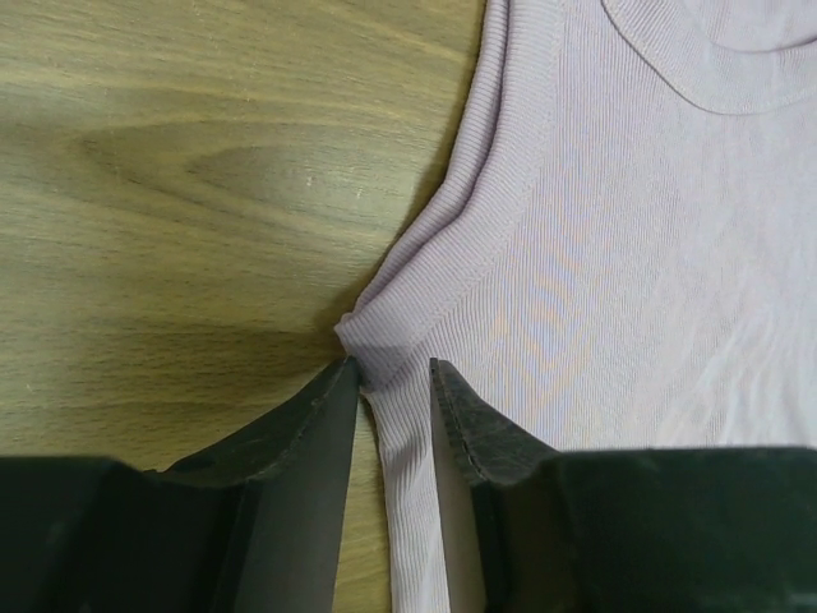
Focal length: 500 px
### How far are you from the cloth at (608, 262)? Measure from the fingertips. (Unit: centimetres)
approximately 10.7cm

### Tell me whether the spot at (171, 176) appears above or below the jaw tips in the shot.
above

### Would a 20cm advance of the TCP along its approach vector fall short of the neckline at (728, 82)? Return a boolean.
false

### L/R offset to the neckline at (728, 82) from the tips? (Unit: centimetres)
right by 14.0cm

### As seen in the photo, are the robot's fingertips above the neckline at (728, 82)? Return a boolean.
false

